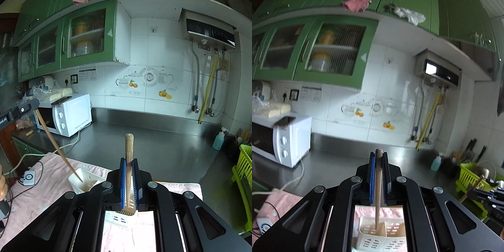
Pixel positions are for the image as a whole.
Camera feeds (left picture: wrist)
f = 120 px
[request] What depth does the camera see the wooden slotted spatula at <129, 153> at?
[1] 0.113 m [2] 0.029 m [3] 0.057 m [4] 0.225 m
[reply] [1]
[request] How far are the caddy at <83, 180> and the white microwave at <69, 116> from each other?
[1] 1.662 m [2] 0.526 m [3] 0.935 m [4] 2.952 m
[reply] [2]
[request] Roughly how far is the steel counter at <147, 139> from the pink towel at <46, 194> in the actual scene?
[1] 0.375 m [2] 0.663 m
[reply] [2]
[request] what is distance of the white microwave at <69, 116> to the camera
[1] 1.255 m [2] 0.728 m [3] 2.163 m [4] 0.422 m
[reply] [2]
